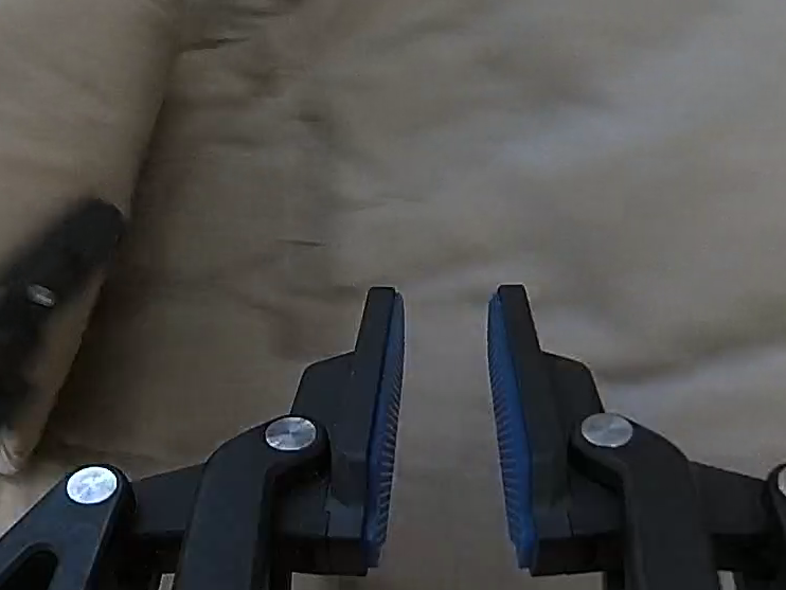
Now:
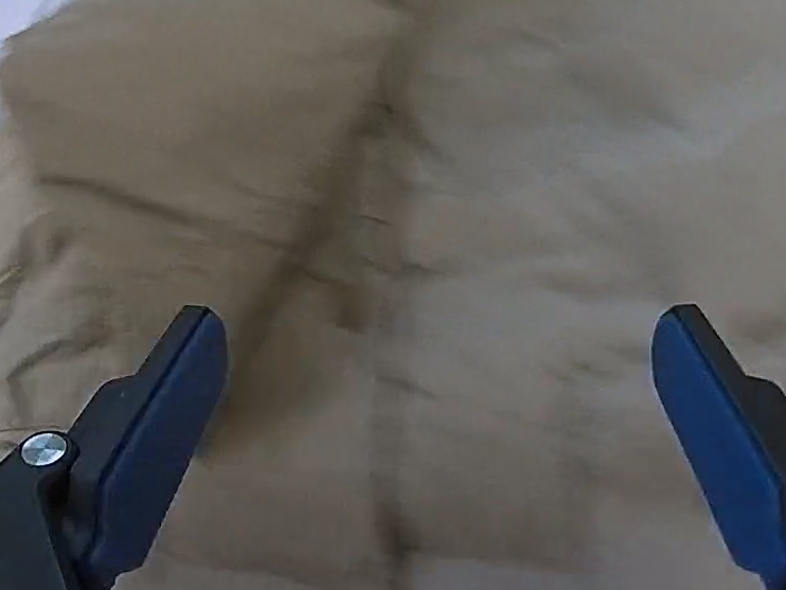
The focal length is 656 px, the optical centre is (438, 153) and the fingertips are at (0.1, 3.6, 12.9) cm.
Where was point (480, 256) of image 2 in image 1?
[406, 272]
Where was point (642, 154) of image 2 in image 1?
[569, 139]
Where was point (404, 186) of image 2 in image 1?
[331, 203]
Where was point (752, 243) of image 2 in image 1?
[697, 233]
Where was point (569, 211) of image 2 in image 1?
[493, 213]
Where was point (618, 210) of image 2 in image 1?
[544, 208]
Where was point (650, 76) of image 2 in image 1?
[574, 50]
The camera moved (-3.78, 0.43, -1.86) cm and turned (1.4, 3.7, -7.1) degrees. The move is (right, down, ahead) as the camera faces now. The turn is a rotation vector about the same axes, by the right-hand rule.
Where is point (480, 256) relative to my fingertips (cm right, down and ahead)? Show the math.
Same point in image 1: (406, 272)
Lens distortion: small
Without the rotation = (406, 272) rotated by (-1.4, -3.7, 7.1) degrees = (348, 282)
Shift in x = 348 - 480 = -132 px
Pixels from centre = 348 - 438 = -90 px
Depth = (focal length · move right - pixels from centre · move ahead) / shift = (656 · (-3.78) - (-90) · (-1.86)) / (-132) = (-2479.68 - 167.4) / (-132) = -2647.08 / (-132) = 20.1 cm
Right of the camera = (x - centre x) · depth / focal length = (480 - 438) · 20.1 / 656 = 1.3 cm
Down from the camera = (y - centre y) · depth / focal length = (256 - 153) · 20.1 / 656 = 3.2 cm
From the fingertips = (right, down, depth) - fingertips = (1.3, 3.2, 20.1) - (0.1, 3.6, 12.9) = (1.2, -0.4, 7.2) cm
Between the fingers? no
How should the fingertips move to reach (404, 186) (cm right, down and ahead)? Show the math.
Same point in image 1: (331, 203)
Lens distortion: small
Without the rotation = (331, 203) rotated by (-1.4, -3.7, 7.1) degrees = (280, 203)
Shift in x = 280 - 404 = -124 px
Pixels from centre = 280 - 438 = -158 px
Depth = (focal length · move right - pixels from centre · move ahead) / shift = (656 · (-3.78) - (-158) · (-1.86)) / (-124) = (-2479.68 - 293.88) / (-124) = -2773.56 / (-124) = 22.4 cm
Right of the camera = (x - centre x) · depth / focal length = (404 - 438) · 22.4 / 656 = -1.2 cm
Down from the camera = (y - centre y) · depth / focal length = (186 - 153) · 22.4 / 656 = 1.1 cm
From the fingertips = (right, down, depth) - fingertips = (-1.2, 1.1, 22.4) - (0.1, 3.6, 12.9) = (-1.3, -2.5, 9.5) cm
Between the fingers? no
